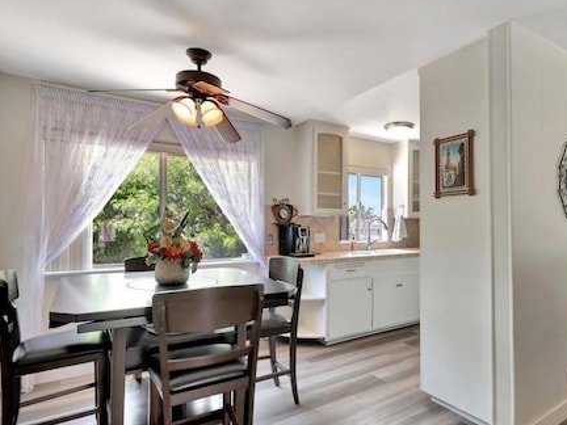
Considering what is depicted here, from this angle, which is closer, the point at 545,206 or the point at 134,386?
the point at 545,206

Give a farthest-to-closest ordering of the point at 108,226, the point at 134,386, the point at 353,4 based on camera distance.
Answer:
the point at 108,226, the point at 134,386, the point at 353,4

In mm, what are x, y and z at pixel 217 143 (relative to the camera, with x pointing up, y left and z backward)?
(668, 614, -3682)

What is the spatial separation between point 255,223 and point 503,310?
98.5 inches

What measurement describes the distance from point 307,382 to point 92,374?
1818 millimetres

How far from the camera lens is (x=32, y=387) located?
9.83ft

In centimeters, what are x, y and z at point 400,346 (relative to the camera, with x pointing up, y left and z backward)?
(-135, -119, -344)

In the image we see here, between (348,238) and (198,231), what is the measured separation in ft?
6.04

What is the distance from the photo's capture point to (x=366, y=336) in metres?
3.78

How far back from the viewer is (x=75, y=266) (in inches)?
128

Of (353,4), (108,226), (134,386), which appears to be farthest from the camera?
(108,226)

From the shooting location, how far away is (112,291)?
216 centimetres

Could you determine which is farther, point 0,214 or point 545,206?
point 0,214

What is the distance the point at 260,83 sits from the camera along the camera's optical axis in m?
3.00

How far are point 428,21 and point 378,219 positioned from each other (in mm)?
3003

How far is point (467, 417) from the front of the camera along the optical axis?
6.94 feet

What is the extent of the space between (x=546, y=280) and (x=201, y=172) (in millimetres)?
2980

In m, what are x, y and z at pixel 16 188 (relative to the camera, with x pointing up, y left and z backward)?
(0.18, 2.00, -3.09)

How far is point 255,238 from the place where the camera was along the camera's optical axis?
380 cm

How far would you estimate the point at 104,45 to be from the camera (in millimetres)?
2472

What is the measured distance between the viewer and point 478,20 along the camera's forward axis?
1.88m

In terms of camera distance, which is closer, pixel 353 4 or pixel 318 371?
pixel 353 4

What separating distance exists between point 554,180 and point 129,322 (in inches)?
98.8
